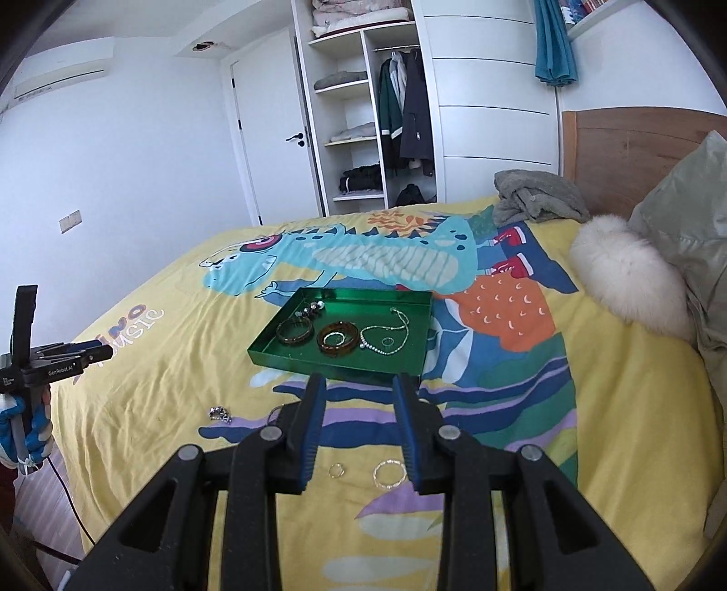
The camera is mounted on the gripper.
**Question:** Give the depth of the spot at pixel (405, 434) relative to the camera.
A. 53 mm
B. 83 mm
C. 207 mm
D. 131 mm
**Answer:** B

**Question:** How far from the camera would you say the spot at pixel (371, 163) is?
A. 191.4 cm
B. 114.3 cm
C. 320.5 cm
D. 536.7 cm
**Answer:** A

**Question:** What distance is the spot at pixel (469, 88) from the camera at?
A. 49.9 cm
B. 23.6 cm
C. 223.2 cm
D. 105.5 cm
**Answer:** D

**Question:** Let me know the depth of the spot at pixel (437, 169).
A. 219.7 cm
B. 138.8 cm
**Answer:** B

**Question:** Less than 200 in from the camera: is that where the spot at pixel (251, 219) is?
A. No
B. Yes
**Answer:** B

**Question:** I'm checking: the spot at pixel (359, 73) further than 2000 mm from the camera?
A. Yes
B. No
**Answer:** B

